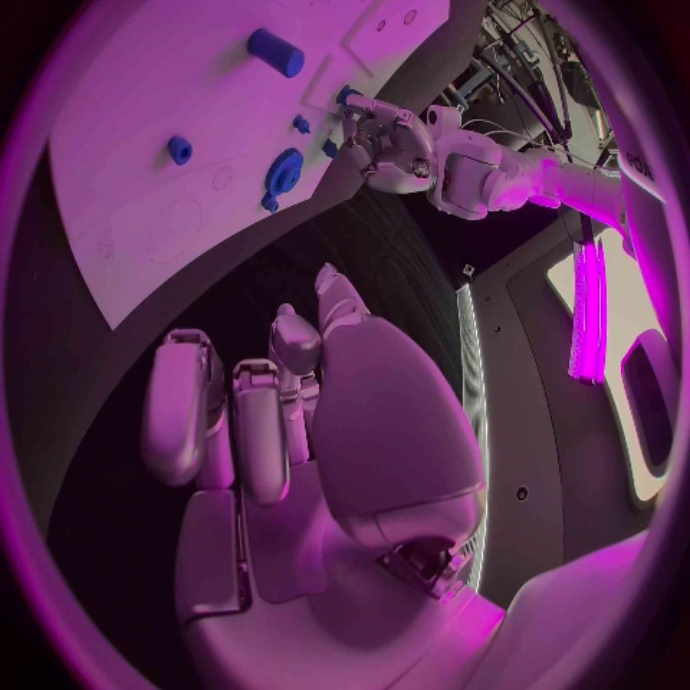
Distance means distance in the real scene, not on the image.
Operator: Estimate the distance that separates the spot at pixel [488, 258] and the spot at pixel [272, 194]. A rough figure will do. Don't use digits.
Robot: three thousand forty millimetres
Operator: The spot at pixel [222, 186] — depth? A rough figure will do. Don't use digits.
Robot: one hundred fifty-two millimetres
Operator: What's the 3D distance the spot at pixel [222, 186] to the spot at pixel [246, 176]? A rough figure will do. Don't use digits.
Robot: thirty-four millimetres
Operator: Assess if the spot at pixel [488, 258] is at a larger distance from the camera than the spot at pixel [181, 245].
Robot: yes
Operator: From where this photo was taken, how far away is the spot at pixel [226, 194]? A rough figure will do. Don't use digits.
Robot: one hundred sixty-eight millimetres
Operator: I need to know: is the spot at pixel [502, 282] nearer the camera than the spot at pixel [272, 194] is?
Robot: no
